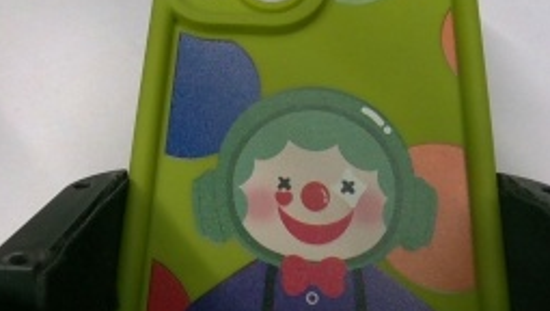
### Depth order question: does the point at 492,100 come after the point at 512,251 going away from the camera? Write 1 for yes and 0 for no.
1

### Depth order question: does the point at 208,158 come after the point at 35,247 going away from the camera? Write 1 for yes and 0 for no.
1

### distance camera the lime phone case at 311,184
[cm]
8.3

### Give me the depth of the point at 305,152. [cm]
8.5

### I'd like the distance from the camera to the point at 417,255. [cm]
8.0

